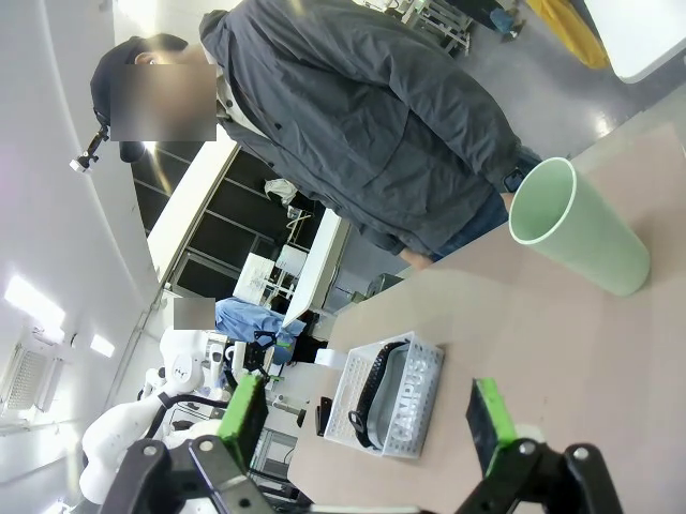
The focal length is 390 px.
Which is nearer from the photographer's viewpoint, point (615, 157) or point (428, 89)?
point (615, 157)

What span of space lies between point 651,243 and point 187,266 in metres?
5.655

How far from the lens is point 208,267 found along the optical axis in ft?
17.764

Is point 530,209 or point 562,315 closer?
point 530,209

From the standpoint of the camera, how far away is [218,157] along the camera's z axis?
510.6 cm

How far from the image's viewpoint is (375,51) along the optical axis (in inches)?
21.60

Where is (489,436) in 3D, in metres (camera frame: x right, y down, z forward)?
(0.047, 0.051, 0.107)

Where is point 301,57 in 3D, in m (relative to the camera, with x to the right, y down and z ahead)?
(-0.059, -0.363, 0.600)

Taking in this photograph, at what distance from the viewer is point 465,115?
559mm

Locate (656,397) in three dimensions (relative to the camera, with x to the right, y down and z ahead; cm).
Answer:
(30.0, 12.0, 26.2)

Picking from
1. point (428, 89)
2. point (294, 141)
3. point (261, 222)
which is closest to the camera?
point (428, 89)

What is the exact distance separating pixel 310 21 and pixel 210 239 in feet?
16.713

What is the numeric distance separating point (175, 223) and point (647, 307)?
5560 mm

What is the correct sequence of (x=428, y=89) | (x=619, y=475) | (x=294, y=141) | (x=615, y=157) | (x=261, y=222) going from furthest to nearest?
(x=261, y=222), (x=294, y=141), (x=428, y=89), (x=615, y=157), (x=619, y=475)

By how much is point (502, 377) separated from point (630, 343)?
0.777 ft

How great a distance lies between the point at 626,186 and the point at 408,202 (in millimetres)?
428

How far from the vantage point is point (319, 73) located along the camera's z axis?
2.057 feet

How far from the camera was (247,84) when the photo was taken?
2.219 feet

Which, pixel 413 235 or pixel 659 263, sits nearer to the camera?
pixel 659 263

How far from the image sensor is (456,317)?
30.24 inches

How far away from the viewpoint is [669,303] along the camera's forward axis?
28.2 centimetres

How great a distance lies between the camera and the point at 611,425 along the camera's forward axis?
1.002ft

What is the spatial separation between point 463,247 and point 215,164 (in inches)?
193.74
